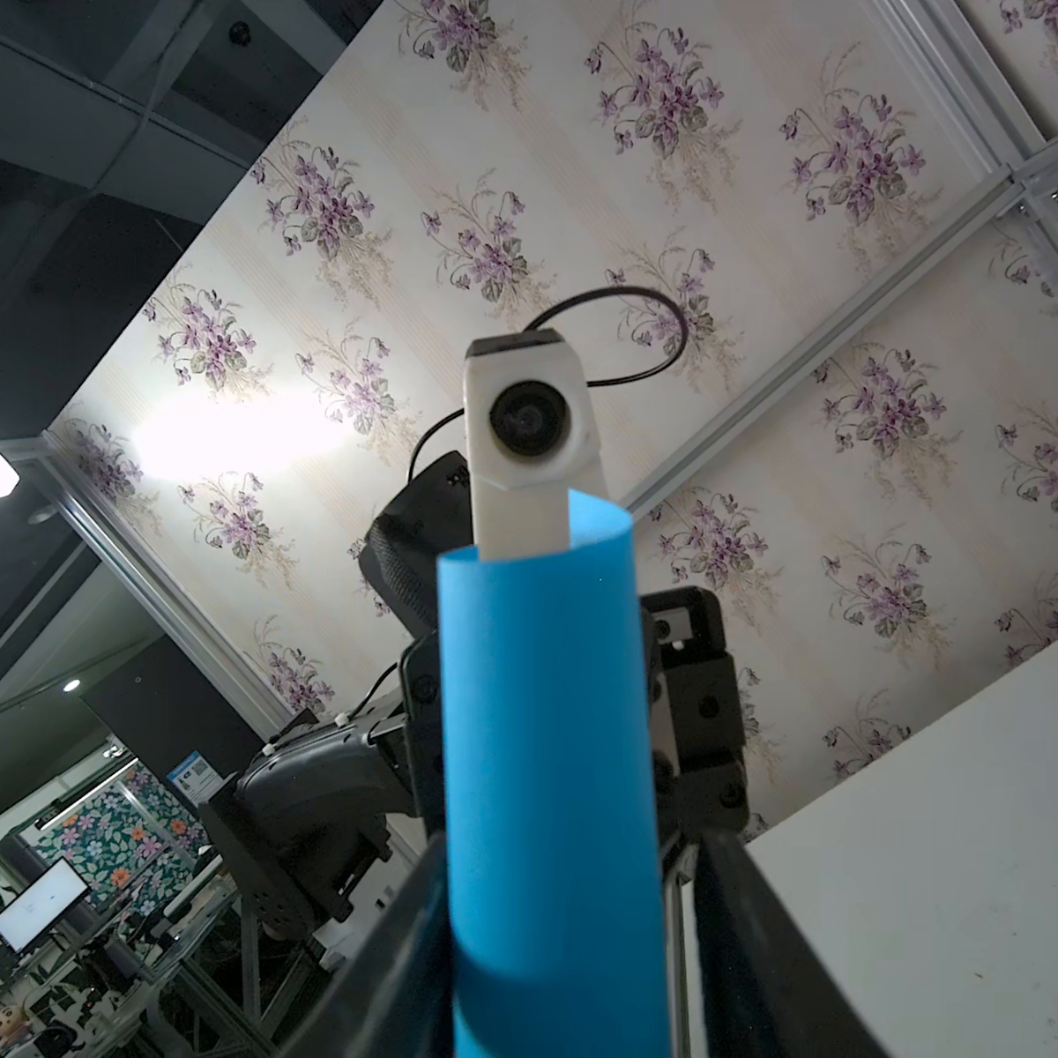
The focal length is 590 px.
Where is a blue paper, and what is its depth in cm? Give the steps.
Pixel: (557, 916)
Edges: (445, 782), (651, 773)
Span in pixels = sqrt((651 - 445)^2 + (782 - 773)^2) = 206 px
Physical span ≈ 2.8 cm
Depth = focal length * physical span / span in pixels = 590 * 2.8 / 206 = 8.0 cm
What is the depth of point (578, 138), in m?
0.627
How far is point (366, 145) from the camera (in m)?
0.647
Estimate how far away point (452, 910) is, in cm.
8.0
